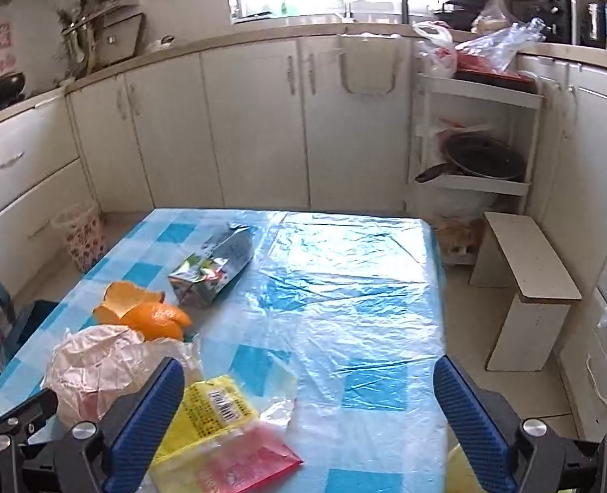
| the crumpled plastic bag @ (103, 369) distance from viewpoint | 22.0 cm |
| pale stool (x, y) | (526, 282) |
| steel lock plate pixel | not in view |
